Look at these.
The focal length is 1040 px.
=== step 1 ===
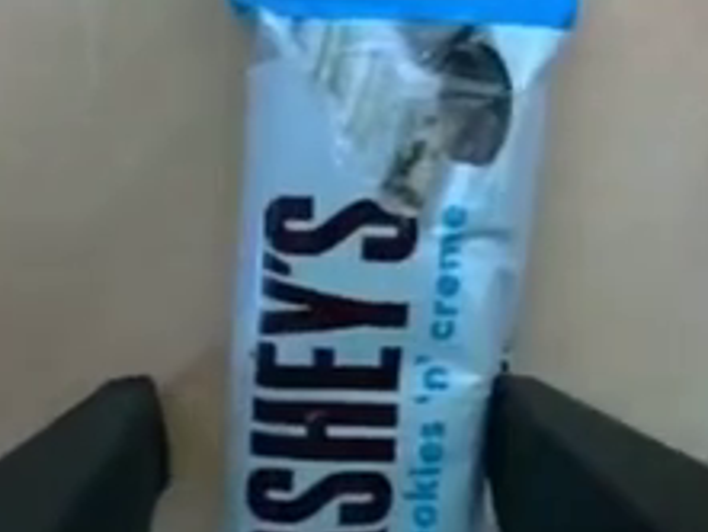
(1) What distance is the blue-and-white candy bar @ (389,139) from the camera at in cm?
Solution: around 9.4 cm
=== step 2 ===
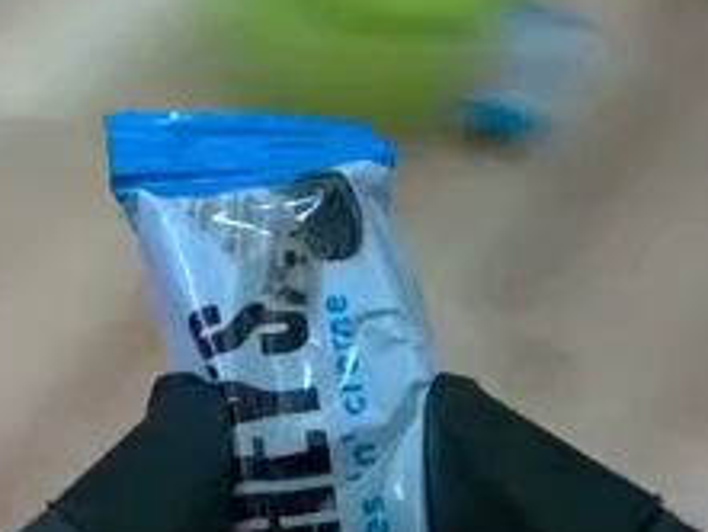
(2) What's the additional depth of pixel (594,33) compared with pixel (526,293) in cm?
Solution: around 10.5 cm
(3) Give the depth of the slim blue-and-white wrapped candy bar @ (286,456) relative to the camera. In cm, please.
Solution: around 10.0 cm
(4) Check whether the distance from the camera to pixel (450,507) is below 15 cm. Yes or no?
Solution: yes
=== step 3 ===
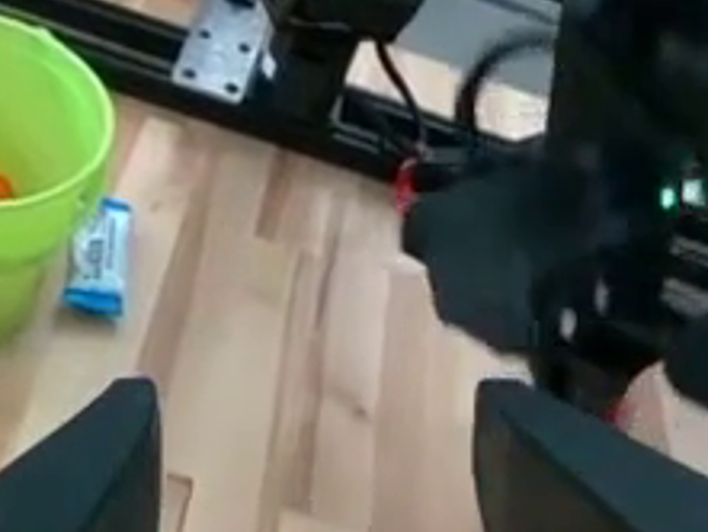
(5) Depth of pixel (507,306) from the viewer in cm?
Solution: around 39.7 cm
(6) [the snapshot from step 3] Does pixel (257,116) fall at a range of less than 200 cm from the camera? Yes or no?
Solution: yes
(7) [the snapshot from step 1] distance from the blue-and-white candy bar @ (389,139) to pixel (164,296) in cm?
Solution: around 2.9 cm
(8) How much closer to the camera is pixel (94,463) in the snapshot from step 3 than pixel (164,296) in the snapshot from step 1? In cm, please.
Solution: 2.4 cm
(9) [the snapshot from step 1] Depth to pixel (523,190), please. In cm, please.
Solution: around 10.0 cm
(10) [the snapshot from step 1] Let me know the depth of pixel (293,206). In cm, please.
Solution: around 9.4 cm
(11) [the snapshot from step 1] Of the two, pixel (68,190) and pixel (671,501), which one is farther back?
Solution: pixel (68,190)
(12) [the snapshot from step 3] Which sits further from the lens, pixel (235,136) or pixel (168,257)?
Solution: pixel (235,136)
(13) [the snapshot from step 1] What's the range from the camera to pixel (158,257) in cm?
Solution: around 10.5 cm
